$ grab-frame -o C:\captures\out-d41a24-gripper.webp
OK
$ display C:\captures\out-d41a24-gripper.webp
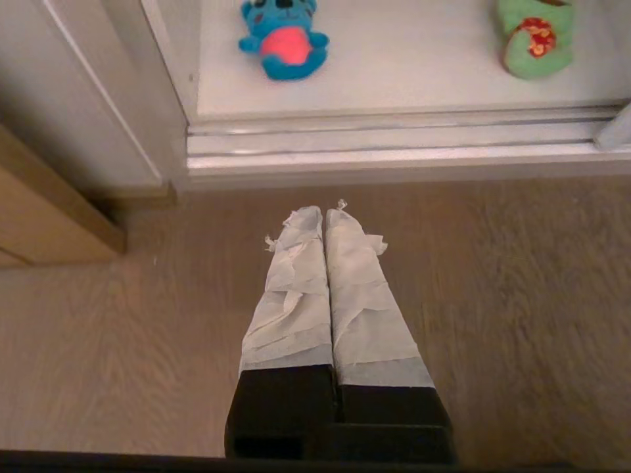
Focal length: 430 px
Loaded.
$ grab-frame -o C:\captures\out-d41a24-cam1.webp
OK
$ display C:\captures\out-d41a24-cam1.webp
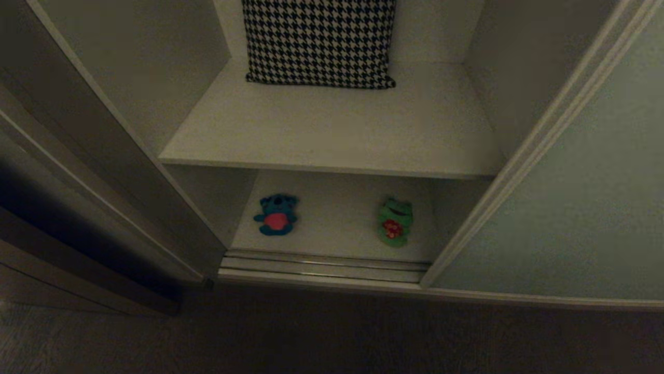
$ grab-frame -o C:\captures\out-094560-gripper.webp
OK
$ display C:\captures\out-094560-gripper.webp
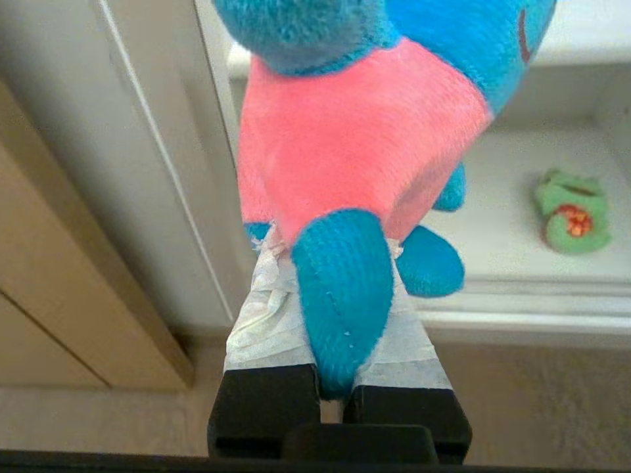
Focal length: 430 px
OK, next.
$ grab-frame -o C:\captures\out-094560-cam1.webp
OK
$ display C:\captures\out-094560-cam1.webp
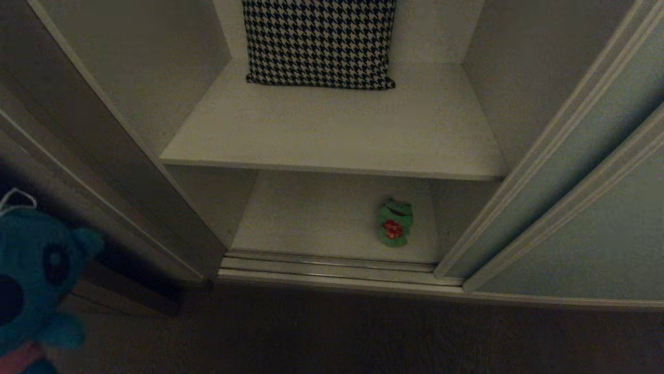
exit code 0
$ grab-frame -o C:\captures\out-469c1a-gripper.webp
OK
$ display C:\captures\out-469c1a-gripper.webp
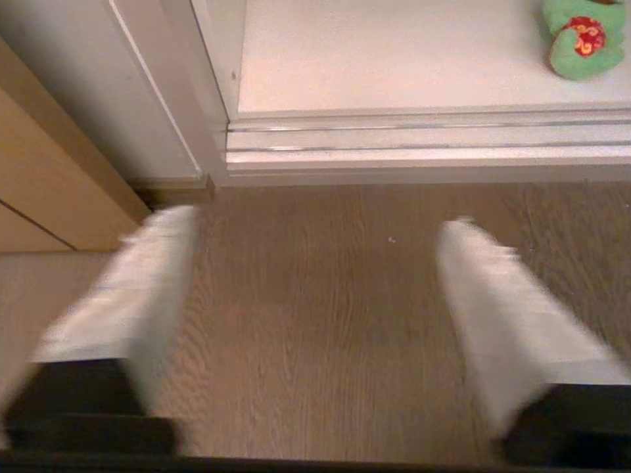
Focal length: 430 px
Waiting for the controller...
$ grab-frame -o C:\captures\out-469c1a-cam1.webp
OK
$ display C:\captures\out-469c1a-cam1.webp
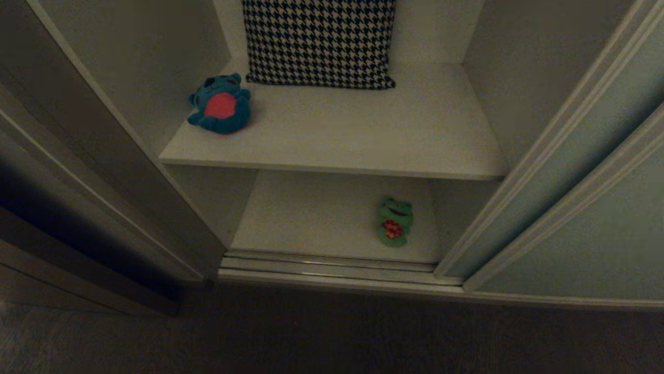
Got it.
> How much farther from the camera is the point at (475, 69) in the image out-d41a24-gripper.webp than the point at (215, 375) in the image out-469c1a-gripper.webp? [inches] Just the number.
4.6
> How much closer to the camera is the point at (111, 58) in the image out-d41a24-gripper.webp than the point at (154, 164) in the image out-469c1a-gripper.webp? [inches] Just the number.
9.3
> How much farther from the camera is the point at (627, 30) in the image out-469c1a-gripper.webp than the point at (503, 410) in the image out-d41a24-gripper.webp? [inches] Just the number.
5.0
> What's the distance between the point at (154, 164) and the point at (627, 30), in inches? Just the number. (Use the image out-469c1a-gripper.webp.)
33.9
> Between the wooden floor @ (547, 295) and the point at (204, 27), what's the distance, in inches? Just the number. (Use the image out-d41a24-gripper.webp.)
30.3
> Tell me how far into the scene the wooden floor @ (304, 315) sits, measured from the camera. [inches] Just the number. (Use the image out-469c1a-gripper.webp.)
27.7
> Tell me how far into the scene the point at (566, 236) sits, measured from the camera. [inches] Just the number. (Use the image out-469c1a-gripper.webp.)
29.7
